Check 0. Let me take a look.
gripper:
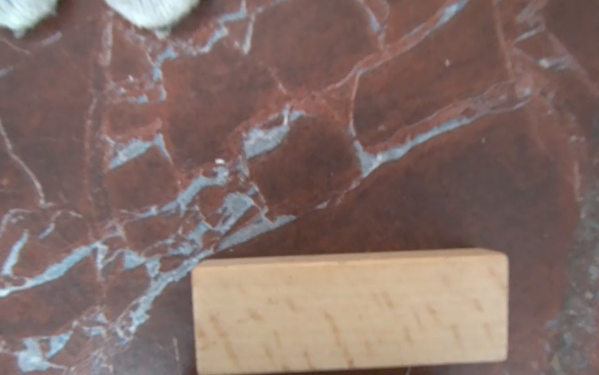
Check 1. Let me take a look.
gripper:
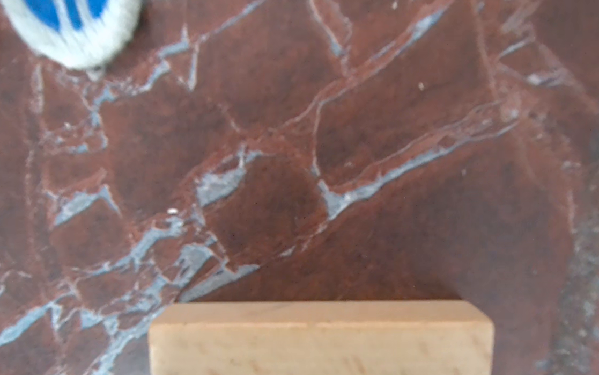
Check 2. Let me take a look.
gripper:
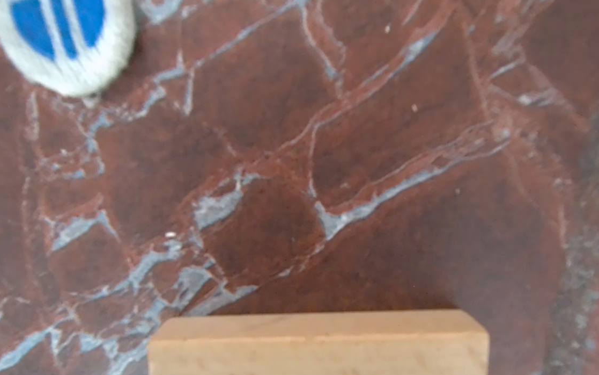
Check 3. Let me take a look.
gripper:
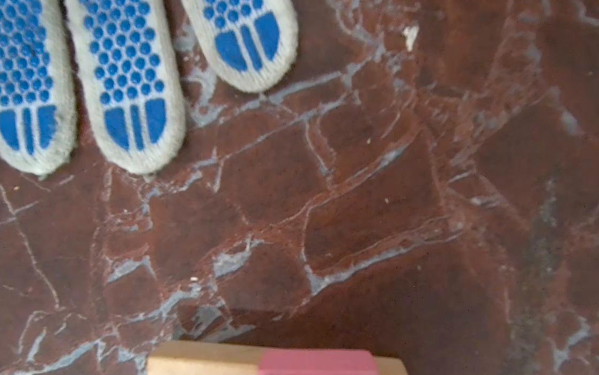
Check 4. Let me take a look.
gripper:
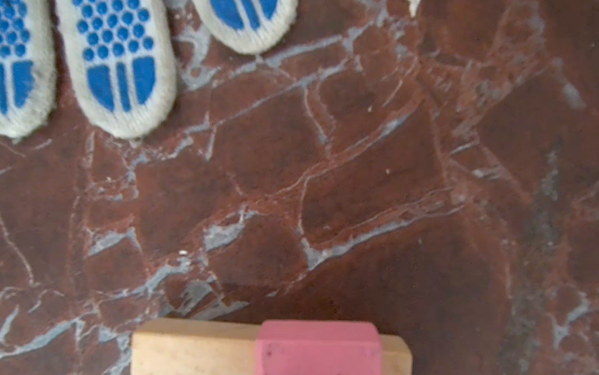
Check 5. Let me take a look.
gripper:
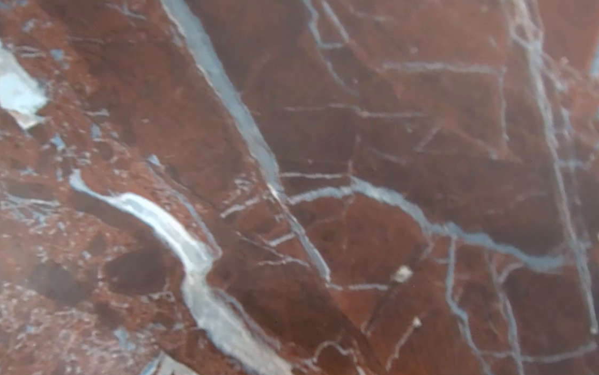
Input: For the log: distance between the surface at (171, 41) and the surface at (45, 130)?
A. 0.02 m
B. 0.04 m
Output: B
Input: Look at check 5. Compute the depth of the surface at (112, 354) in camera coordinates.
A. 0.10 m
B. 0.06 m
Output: A
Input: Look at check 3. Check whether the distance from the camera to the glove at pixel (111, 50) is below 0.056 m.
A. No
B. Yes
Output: A
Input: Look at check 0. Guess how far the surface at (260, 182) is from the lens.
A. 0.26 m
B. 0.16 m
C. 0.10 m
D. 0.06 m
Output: C
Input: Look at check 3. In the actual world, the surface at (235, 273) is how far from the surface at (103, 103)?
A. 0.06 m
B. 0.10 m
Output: A
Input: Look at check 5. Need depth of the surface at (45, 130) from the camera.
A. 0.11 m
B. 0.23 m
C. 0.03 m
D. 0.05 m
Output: A
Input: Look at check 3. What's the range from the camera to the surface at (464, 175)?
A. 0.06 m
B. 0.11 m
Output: B
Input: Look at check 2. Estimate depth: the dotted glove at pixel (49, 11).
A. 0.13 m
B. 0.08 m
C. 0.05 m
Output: B
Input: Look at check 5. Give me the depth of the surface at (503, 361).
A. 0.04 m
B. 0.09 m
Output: B
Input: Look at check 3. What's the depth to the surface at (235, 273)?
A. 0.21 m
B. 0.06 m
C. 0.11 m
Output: C
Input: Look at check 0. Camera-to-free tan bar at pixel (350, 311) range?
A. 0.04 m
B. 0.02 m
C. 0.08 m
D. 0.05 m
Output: C
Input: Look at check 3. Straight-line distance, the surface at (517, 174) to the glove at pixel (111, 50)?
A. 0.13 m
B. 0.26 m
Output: A
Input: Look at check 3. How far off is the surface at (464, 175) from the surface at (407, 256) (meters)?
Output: 0.03 m.
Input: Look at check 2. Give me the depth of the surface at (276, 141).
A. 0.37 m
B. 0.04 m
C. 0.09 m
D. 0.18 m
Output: C
